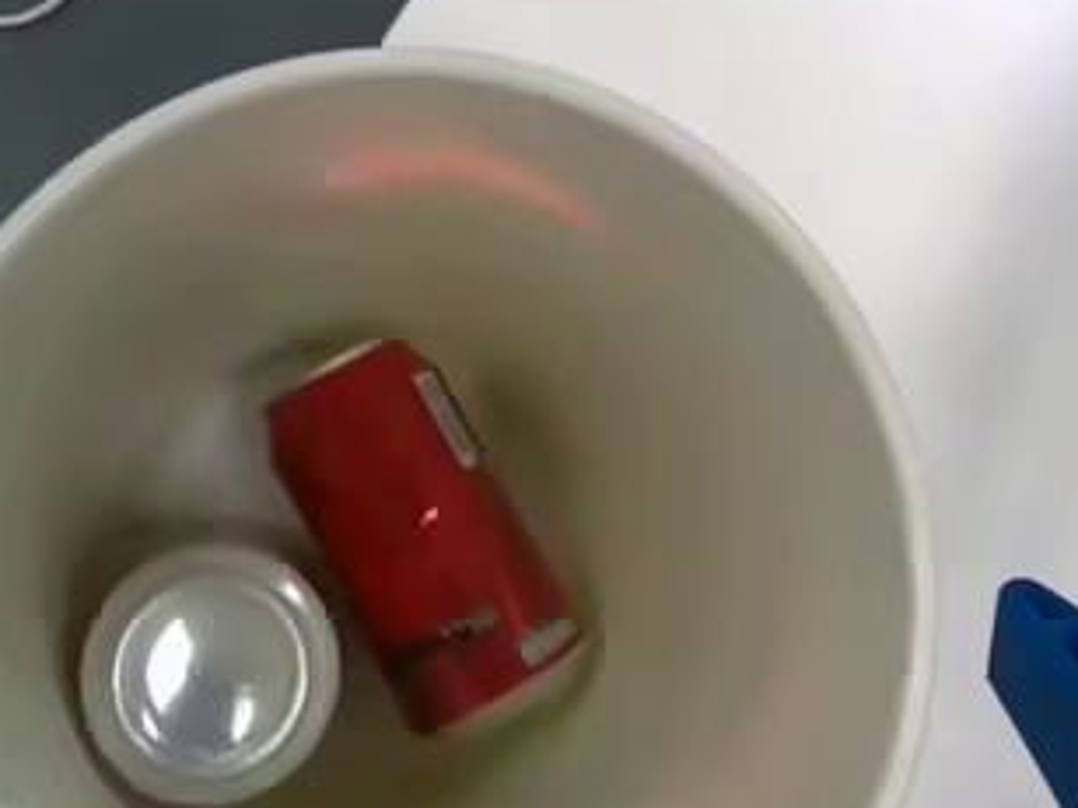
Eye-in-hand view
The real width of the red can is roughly 2.2 in.
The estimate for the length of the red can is 4.7 in.
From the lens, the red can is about 16.6 in away.
